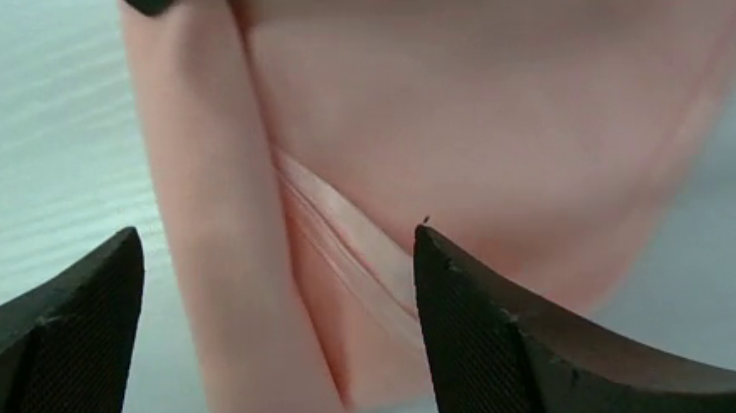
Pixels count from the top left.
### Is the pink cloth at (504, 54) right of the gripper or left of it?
right

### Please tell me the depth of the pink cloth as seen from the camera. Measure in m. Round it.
roughly 0.19m

